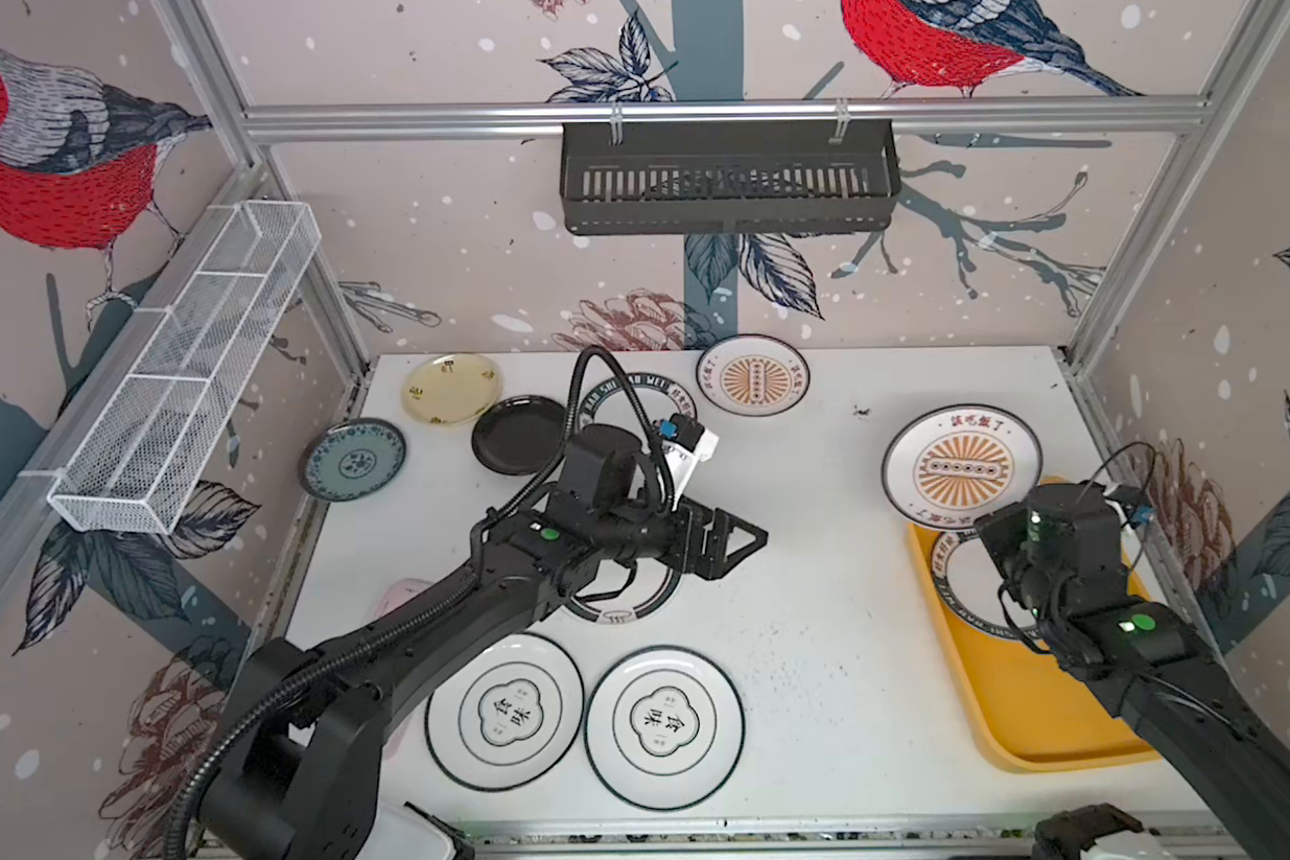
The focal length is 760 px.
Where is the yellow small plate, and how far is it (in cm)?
(441, 388), 118.6 cm
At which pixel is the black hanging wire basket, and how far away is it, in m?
(614, 179), 0.955 m
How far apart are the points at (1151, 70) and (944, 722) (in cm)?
81.3
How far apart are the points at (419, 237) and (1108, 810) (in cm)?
106.2
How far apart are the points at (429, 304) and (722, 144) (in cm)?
53.6
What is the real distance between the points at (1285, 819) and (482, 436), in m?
0.947
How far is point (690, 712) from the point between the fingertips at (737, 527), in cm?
23.0
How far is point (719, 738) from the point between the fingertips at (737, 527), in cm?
24.3
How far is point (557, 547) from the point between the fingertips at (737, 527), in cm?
24.5
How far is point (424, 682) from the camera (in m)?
0.493
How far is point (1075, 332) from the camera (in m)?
1.229
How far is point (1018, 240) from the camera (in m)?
1.107
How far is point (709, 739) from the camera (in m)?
0.841
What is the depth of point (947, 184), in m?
1.041
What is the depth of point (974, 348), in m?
1.255
